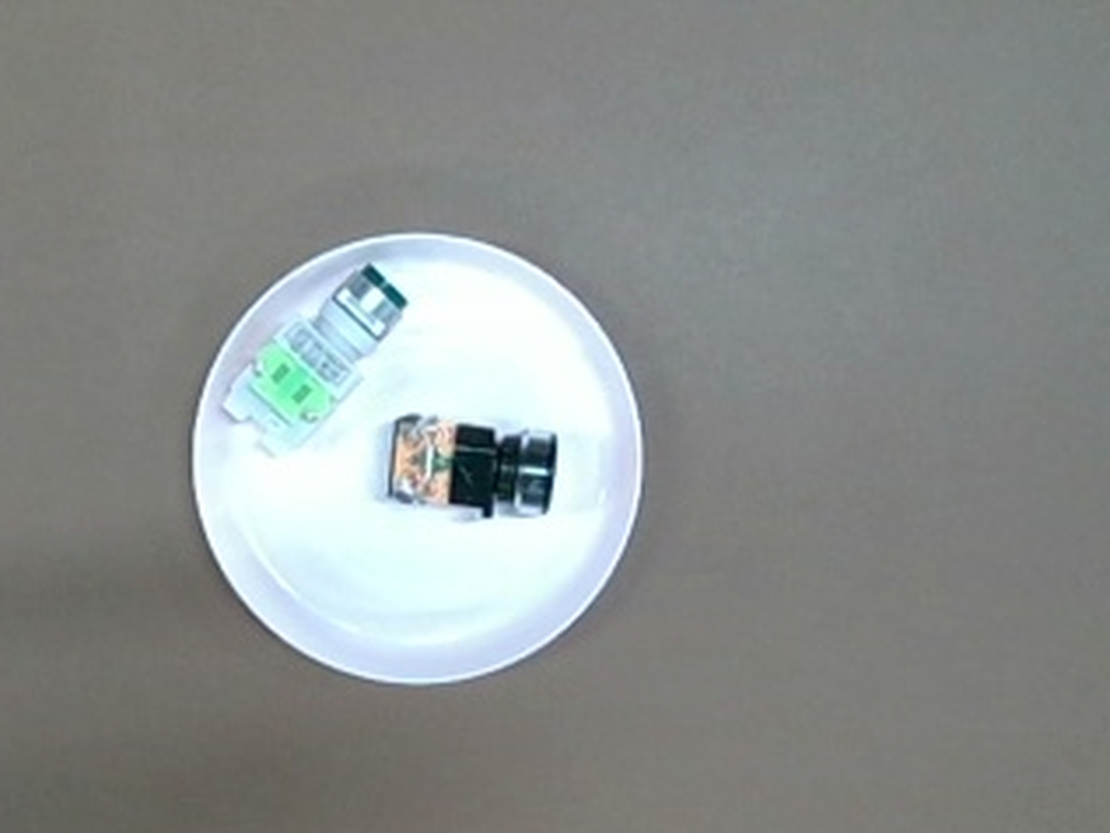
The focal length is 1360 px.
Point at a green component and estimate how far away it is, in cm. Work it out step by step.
Location: (288, 386)
Edge pixels: (259, 357), (321, 419)
Size in pixels = √((321 − 259)² + (419 − 357)²) = 88 px
Actual size ≈ 3.5 cm
Depth = focal length × actual size / size in pixels = 1360 × 3.5 / 88 = 54.1 cm
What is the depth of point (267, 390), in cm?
54.3
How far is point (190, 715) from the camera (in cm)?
59.3
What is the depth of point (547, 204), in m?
0.558
